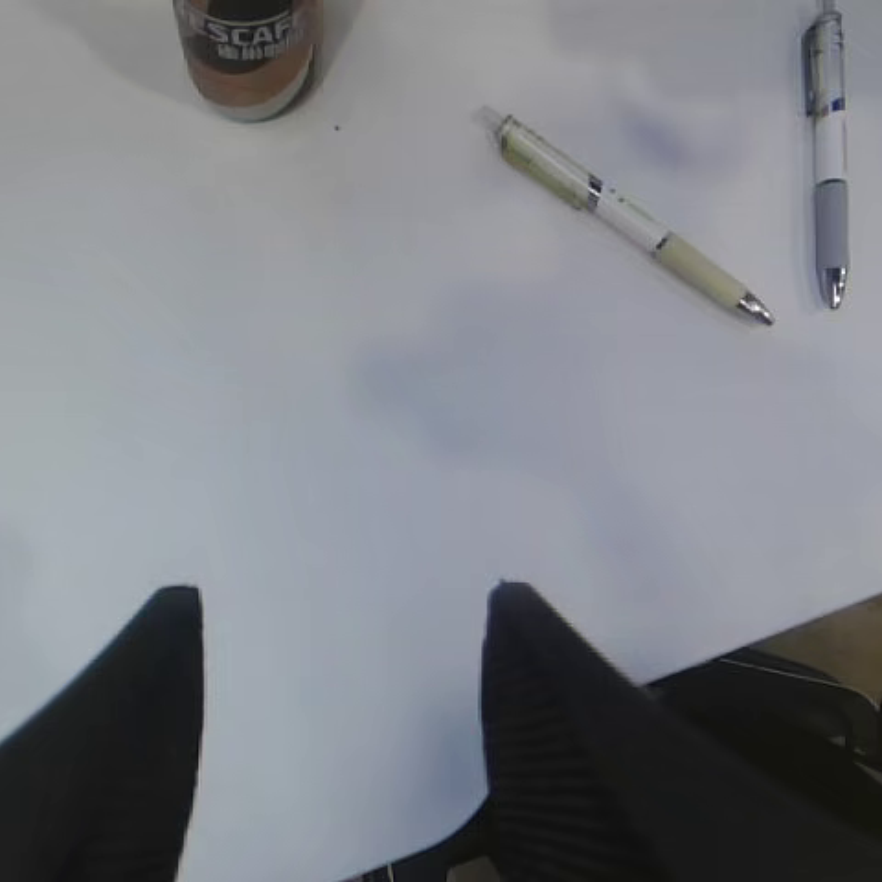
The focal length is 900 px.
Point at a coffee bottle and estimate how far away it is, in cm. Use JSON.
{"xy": [250, 46], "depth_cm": 33.7}
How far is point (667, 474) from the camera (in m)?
0.353
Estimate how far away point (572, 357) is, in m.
0.364
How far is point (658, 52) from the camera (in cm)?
39.7
